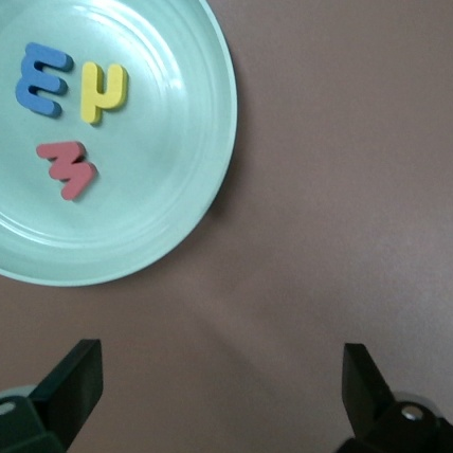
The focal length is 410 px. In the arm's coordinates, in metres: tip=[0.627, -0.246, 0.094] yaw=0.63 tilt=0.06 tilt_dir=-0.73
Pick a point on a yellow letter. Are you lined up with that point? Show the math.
Yellow letter: at (91, 93)
Where the gripper would land: (230, 281)
Gap right in the picture ≈ -0.076 m
Gap up in the picture ≈ 0.117 m
Picture right, in the arm's axes = (cos(yaw), sin(yaw)) = (cos(0.63), sin(0.63)) = (0.808, 0.589)
Picture up, in the arm's axes = (-sin(yaw), cos(yaw)) = (-0.589, 0.808)
Move = gap right · picture right + gap up · picture up = -0.076 · (0.808, 0.589) + 0.117 · (-0.589, 0.808) = (-0.130, 0.050) m
Target = tip + move = (0.627, -0.246) + (-0.130, 0.050) = (0.497, -0.196) m
Length of the move = √((-0.130)² + 0.050²) = 0.139 m
Lined up (within 0.02 m)? 0.139 ≥ 0.02, so no
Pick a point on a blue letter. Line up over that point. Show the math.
Blue letter: at (41, 79)
Where the gripper would land: (230, 281)
Gap right in the picture ≈ -0.104 m
Gap up in the picture ≈ 0.125 m
Picture right, in the arm's axes = (cos(yaw), sin(yaw)) = (cos(0.63), sin(0.63)) = (0.808, 0.589)
Picture up, in the arm's axes = (-sin(yaw), cos(yaw)) = (-0.589, 0.808)
Move = gap right · picture right + gap up · picture up = -0.104 · (0.808, 0.589) + 0.125 · (-0.589, 0.808) = (-0.158, 0.040) m
Target = tip + move = (0.627, -0.246) + (-0.158, 0.040) = (0.469, -0.206) m
Length of the move = √((-0.158)² + 0.040²) = 0.163 m
Lined up before moving (within 0.02 m)? 0.163 ≥ 0.02, so no
